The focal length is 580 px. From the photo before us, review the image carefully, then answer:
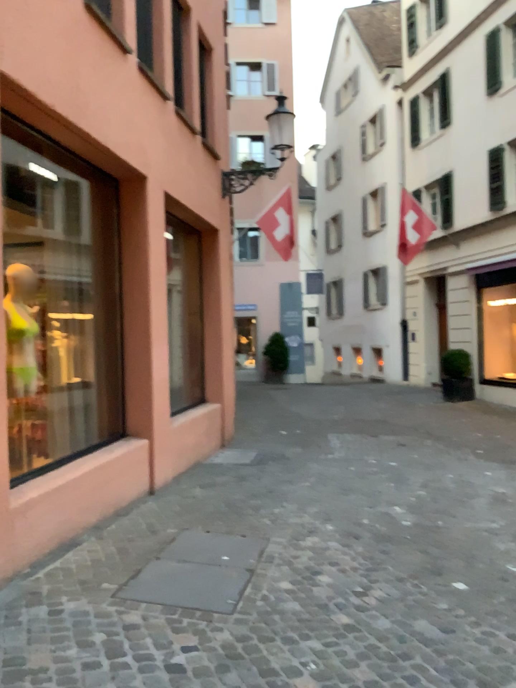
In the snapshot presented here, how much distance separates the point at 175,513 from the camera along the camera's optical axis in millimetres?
4672

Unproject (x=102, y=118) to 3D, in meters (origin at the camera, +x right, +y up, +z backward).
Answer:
(-1.29, 1.82, -4.80)

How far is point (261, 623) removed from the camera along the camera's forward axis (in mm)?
2998

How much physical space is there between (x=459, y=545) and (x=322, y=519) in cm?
107

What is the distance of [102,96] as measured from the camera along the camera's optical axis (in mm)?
4859

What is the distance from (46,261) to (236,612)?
306 centimetres

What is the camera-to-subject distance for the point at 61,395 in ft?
15.7

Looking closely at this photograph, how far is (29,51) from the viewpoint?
12.2ft

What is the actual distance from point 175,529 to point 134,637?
5.14ft

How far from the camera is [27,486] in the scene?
351cm

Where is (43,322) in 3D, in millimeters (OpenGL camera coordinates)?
(-1704, 111, -4594)

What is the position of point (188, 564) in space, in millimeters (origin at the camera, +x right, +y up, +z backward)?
(-447, -1480, -3746)

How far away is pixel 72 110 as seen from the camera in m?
4.28

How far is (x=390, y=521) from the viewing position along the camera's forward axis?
4.77 metres

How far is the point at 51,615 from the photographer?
9.72 ft

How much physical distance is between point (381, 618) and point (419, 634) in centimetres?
22
